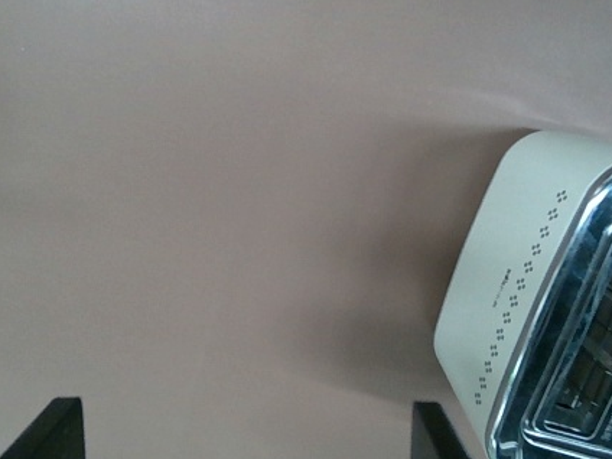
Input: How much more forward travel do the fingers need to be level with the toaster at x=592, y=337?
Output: Something like 8.2 in.
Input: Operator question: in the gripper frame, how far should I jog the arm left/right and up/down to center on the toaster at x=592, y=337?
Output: It's 8.7 in right and 2.0 in down.
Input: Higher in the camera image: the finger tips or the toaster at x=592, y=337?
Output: In the camera image, the toaster at x=592, y=337 appears higher than the finger tips.
